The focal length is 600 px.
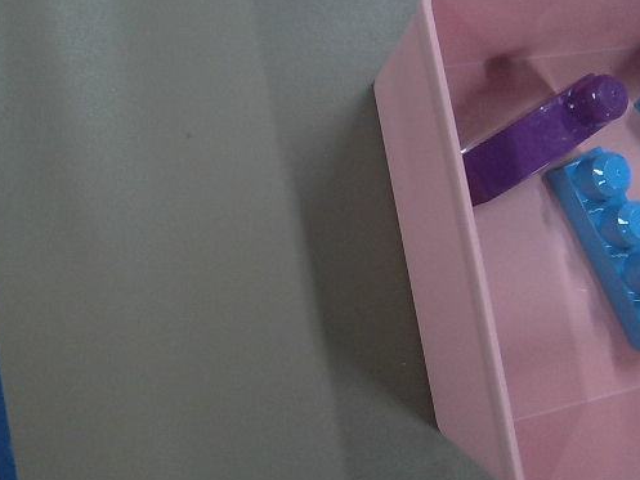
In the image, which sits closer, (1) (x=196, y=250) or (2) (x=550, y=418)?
(1) (x=196, y=250)

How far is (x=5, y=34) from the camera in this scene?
0.317 m

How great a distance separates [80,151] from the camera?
0.322 meters

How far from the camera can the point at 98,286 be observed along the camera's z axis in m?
0.318

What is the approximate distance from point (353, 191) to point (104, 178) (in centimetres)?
14.0

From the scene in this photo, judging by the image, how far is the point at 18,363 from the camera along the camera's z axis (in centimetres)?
30.7

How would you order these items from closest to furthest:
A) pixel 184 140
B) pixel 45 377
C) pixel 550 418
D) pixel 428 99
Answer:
pixel 428 99
pixel 45 377
pixel 184 140
pixel 550 418

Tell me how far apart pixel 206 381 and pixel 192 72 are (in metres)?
0.173

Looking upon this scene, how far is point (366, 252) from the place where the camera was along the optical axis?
0.353m

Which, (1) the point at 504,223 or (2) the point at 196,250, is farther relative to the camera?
(1) the point at 504,223

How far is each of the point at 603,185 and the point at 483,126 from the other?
0.257 ft

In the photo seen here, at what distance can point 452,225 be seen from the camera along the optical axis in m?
0.274

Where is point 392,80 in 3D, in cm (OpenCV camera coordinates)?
(3.9, -8.7, 32.4)

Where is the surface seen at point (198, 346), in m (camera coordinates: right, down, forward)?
(-0.066, 0.058, 0.328)

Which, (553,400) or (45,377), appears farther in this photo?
(553,400)

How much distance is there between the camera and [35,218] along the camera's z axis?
0.314 m

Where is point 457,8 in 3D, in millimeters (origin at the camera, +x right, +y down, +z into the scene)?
(68, -115, 295)

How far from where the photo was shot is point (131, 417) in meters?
0.317

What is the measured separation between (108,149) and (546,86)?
10.85 inches

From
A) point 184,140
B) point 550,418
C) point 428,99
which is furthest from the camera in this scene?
point 550,418

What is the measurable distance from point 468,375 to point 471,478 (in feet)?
0.341

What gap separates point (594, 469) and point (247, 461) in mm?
176

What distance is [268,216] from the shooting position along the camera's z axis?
1.121 ft
